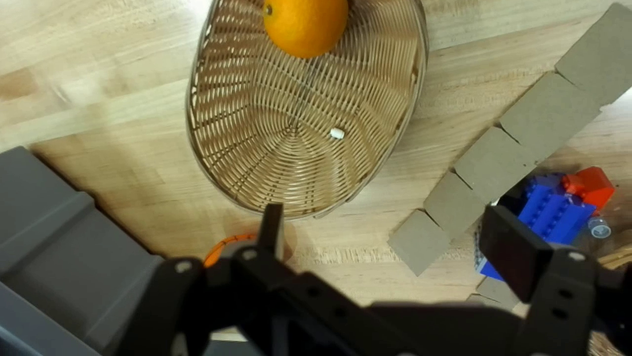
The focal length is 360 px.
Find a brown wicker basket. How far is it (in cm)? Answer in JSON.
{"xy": [296, 173], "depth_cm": 34.3}
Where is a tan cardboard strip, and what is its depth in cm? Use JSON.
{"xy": [493, 157], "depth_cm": 28.6}
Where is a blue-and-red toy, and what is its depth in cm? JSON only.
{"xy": [555, 214], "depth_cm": 27.0}
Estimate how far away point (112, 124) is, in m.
0.392
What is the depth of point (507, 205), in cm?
29.0
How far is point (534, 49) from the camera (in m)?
0.257
